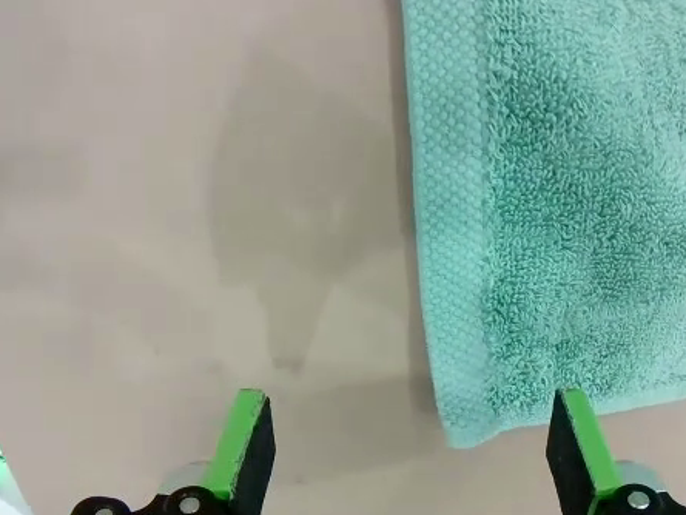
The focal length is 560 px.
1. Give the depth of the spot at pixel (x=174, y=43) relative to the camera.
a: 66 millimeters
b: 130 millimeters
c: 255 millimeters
b: 130 millimeters
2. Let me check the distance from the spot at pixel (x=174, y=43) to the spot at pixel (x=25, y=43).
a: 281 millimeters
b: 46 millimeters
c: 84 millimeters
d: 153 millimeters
b: 46 millimeters
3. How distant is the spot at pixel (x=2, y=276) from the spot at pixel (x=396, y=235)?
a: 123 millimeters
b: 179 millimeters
a: 123 millimeters
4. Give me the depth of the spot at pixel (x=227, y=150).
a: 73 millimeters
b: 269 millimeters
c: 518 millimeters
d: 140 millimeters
d: 140 millimeters
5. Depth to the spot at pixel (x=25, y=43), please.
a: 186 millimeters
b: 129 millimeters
b: 129 millimeters
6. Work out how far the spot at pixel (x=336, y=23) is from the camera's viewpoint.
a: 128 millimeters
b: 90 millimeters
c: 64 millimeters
a: 128 millimeters
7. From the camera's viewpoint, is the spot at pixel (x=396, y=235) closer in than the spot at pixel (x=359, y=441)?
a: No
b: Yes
b: Yes
